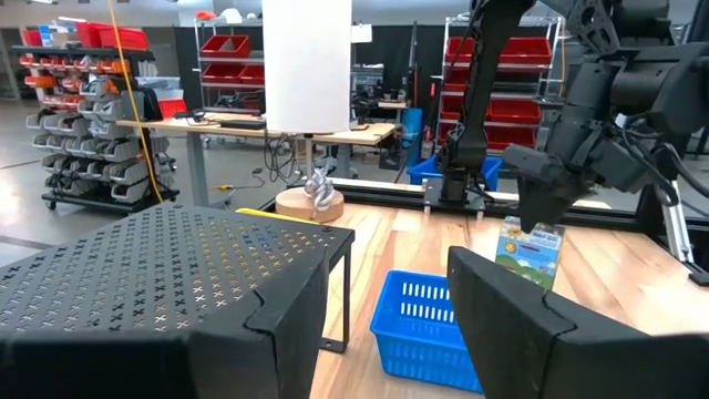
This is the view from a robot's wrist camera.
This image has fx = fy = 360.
(1) Are the camera and the surface at (345, 57) separated by more than 130 cm?
Solution: No
(2) Tell me how much more distant the surface at (409, 351) is than the surface at (540, 328).
Solution: 25.9 cm
(3) Please tell me the depth of the surface at (622, 334) as seen from the camera.
Solution: 5.7 cm
(4) How long would a straight line from the surface at (540, 328) to the surface at (355, 316) be?
Solution: 38.7 cm
